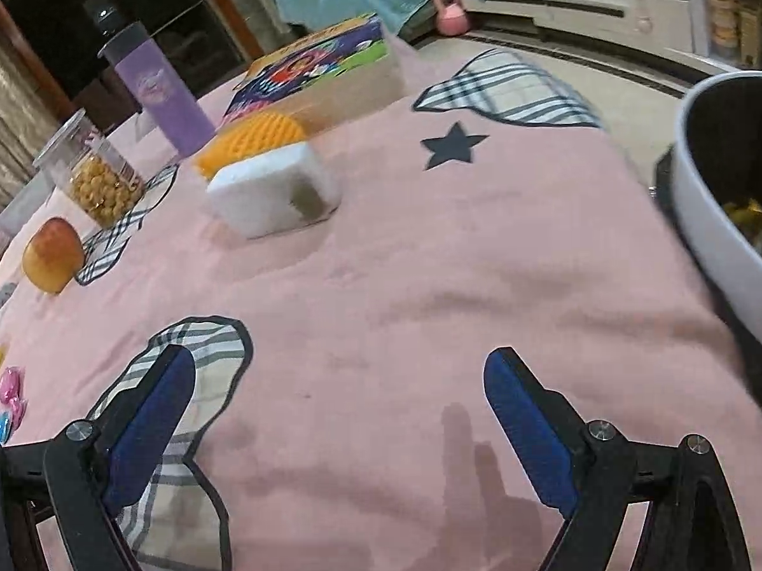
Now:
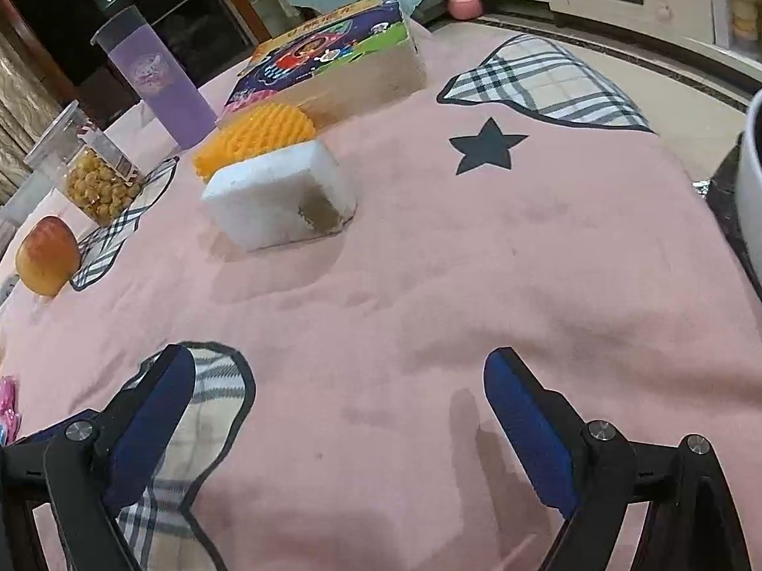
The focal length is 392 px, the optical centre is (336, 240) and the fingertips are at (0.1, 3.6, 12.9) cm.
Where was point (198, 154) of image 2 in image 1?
[201, 156]
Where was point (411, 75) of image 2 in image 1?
[391, 87]
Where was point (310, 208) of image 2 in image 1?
[300, 199]
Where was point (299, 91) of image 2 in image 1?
[290, 102]
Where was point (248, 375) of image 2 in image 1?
[246, 338]
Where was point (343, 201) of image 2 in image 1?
[329, 193]
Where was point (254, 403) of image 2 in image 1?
[252, 361]
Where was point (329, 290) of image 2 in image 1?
[316, 266]
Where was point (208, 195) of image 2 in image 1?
[212, 189]
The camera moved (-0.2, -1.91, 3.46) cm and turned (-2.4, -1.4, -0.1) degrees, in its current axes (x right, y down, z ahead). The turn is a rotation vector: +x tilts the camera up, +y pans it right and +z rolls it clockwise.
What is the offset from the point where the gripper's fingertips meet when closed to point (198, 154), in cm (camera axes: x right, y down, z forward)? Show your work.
Same point in image 1: (201, 156)
Lens distortion: small
With the camera's turn undone = (201, 156) rotated by (2.4, 1.4, 0.1) degrees = (211, 139)
Shift in y = 139 - 154 = -15 px
Pixels from centre = 139 - 240 = -101 px
Depth = (focal length * move down - pixels from centre * move ahead) / shift = (392 * (-1.91) - (-101) * 3.46) / (-15) = (-748.72 - (-349.46)) / (-15) = -399.26 / (-15) = 26.6 cm
Right of the camera: about -10.0 cm
Down from the camera: about -6.3 cm
Offset = (right, down, depth) - fingertips = (-10.0, -6.3, 26.6) - (0.1, 3.6, 12.9) = (-10.1, -9.9, 13.7) cm
If I closed now, would that point be between the fingertips? no
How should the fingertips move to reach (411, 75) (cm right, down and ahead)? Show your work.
Same point in image 1: (391, 87)
Lens distortion: small
With the camera's turn undone = (391, 87) rotated by (2.4, 1.4, 0.1) degrees = (402, 67)
Shift in x = 402 - 411 = -9 px, too small to triangulate
Depth: about 27.5 cm
Right of the camera: about 5.7 cm
Down from the camera: about -12.6 cm
Offset = (right, down, depth) - fingertips = (5.7, -12.6, 27.5) - (0.1, 3.6, 12.9) = (5.6, -16.2, 14.6) cm
If I closed now, would that point be between the fingertips? no
